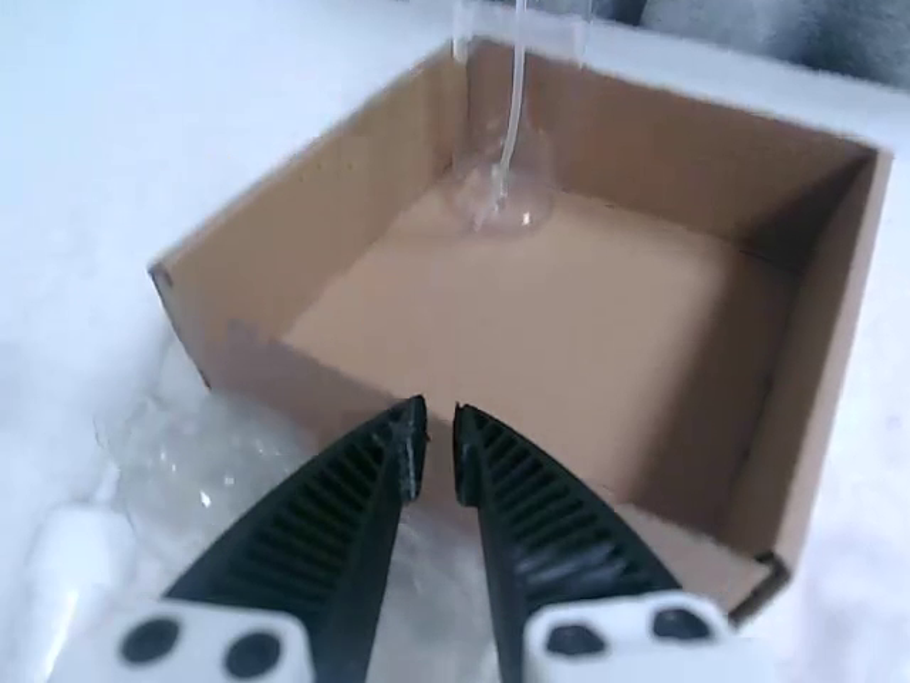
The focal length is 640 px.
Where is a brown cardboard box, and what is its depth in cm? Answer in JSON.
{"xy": [661, 335], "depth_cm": 26.4}
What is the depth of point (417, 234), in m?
0.30
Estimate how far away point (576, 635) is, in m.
0.07
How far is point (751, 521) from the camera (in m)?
0.17
